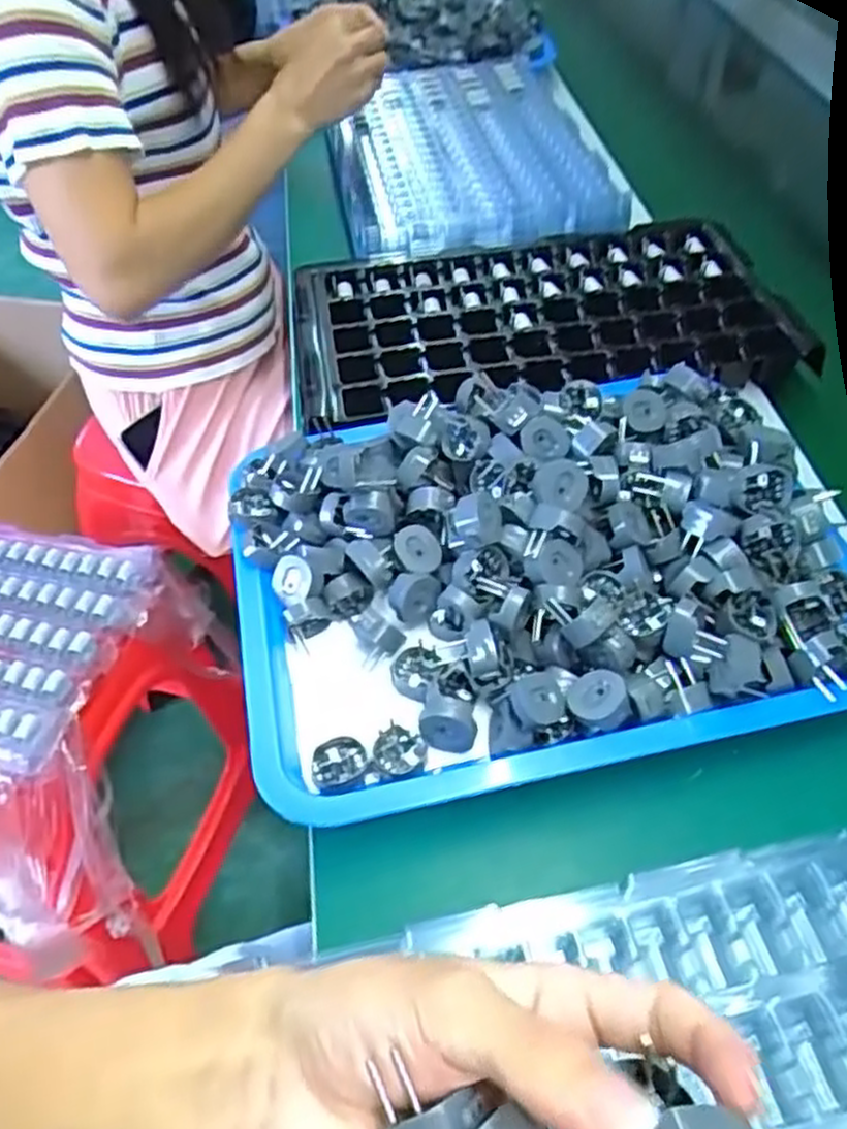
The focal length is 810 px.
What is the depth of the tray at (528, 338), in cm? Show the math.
Edge pixels: (293, 368), (803, 318)
True span ≈ 38.2 cm
Span in the image = √((803 - 293)² + (368 - 318)²) = 512 px
Distance from the camera = focal length × true span / span in the image = 810 × 38.2 / 512 = 60.4 cm
